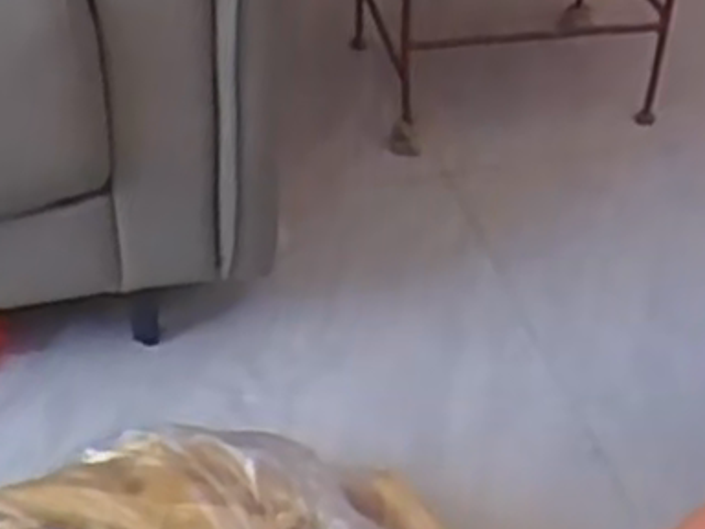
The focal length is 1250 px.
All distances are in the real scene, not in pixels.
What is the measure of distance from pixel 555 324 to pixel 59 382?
1.546 feet

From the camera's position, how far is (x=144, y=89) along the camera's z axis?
3.167ft

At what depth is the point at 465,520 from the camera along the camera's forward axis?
1057 millimetres

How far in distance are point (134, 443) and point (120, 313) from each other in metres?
0.262

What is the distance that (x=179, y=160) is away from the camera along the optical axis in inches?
40.51

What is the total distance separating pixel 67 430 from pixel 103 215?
0.220 meters

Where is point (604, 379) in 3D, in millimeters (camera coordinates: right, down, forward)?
(227, 106, 1216)

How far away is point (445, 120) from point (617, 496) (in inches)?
21.85

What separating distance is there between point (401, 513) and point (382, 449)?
0.825ft

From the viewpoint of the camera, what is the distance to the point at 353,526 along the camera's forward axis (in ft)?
2.632

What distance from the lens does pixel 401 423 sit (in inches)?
46.60

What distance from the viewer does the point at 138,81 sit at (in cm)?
95.8

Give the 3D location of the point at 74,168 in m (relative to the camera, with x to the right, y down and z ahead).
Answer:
(-0.217, -0.075, 0.956)

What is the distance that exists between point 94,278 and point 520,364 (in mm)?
416

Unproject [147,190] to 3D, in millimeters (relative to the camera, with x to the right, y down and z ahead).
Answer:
(-170, -62, 1025)

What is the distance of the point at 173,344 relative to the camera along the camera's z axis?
1163 mm

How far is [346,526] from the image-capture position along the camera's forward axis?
803 millimetres

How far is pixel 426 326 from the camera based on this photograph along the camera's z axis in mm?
1218
